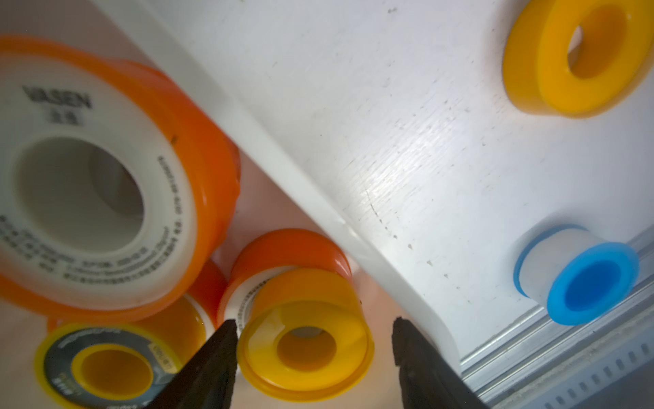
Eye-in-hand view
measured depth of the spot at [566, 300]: 13.7 cm.
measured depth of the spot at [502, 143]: 12.1 cm.
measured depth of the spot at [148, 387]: 9.7 cm.
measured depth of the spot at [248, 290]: 10.4 cm.
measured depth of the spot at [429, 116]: 11.2 cm.
